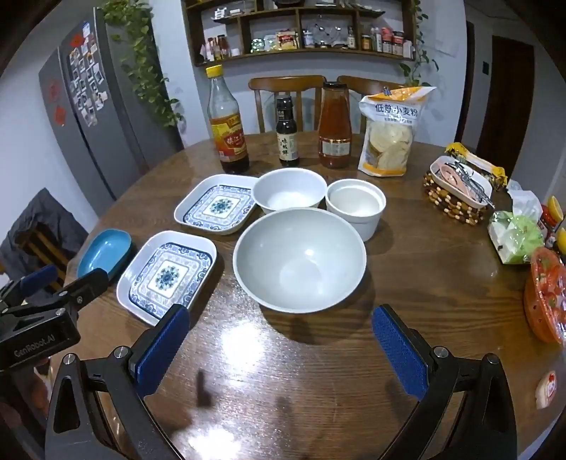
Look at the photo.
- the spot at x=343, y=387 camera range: 17.8 cm
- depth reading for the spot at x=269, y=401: 17.5 cm
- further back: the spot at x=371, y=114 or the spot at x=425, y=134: The spot at x=425, y=134
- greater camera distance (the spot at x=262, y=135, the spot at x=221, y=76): The spot at x=262, y=135
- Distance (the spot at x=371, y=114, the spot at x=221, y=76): 28.9 cm
